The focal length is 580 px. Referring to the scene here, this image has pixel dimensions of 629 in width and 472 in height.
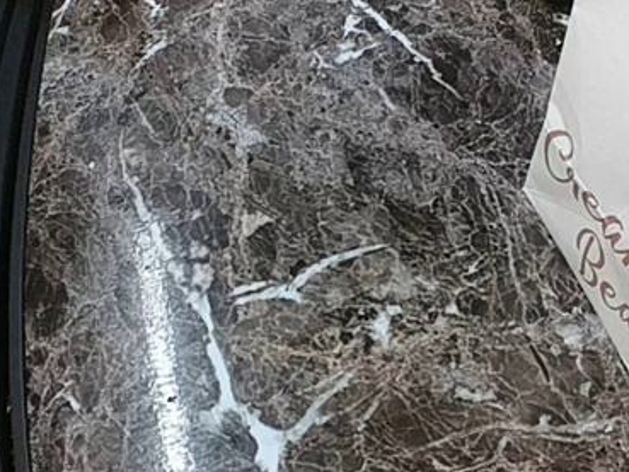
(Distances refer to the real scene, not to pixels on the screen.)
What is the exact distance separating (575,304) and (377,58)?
0.173 meters

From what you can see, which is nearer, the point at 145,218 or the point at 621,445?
the point at 621,445

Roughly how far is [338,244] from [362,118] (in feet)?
0.244

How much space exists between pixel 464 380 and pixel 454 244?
2.46 inches

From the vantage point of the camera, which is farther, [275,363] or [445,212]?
[445,212]

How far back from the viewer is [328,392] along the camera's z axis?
9.00 inches

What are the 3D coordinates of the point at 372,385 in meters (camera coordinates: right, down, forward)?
(0.023, 0.060, 0.227)

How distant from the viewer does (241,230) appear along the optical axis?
0.273 m

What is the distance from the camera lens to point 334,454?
21.6 centimetres

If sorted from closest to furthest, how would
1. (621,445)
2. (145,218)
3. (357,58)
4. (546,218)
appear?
(621,445)
(546,218)
(145,218)
(357,58)

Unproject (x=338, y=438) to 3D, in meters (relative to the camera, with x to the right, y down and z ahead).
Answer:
(0.009, 0.079, 0.219)

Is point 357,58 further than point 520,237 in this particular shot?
Yes

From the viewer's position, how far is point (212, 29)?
35.1 centimetres

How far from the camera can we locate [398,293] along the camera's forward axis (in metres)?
0.246

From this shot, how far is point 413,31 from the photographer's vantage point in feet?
1.069

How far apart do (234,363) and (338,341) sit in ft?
0.148

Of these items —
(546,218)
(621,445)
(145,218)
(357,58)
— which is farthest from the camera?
(357,58)

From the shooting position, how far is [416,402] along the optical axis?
8.71 inches

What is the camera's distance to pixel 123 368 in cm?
24.7

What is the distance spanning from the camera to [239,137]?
30.2cm

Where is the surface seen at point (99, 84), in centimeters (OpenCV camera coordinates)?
(-13.5, -9.6, 34.4)

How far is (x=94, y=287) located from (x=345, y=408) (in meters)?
0.135

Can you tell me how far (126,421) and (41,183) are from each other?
0.153 metres
